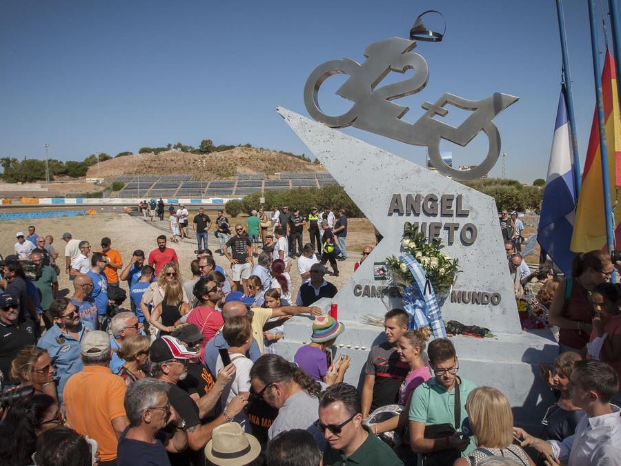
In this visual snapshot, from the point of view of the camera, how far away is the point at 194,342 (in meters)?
4.40

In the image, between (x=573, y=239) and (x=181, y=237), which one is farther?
(x=181, y=237)

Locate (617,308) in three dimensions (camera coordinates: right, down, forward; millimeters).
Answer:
(2640, 652, 4002)

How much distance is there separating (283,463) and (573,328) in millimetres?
3608

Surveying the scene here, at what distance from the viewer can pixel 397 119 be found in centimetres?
681

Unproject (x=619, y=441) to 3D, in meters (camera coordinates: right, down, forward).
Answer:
(1.80, 1.21, 2.71)

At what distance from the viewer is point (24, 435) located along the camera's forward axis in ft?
10.1

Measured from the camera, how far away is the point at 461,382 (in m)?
3.47

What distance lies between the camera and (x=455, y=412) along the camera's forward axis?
10.8 ft

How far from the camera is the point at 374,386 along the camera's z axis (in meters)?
4.27

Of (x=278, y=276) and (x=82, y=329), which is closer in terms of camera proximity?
(x=82, y=329)

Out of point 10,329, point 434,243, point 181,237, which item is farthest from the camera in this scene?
point 181,237

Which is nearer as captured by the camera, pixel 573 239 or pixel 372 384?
pixel 372 384

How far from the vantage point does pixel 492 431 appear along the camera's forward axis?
2.73 m

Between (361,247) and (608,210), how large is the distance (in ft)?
51.6

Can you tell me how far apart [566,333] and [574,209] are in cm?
336

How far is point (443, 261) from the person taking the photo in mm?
6048

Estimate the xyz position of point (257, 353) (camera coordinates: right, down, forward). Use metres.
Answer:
(-0.54, 1.22, 4.84)

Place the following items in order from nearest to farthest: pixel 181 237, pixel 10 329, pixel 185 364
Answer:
pixel 185 364
pixel 10 329
pixel 181 237

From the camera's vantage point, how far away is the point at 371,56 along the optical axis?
268 inches

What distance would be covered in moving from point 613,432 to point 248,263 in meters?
9.39

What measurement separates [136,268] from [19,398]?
5921mm

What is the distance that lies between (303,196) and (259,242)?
2196cm
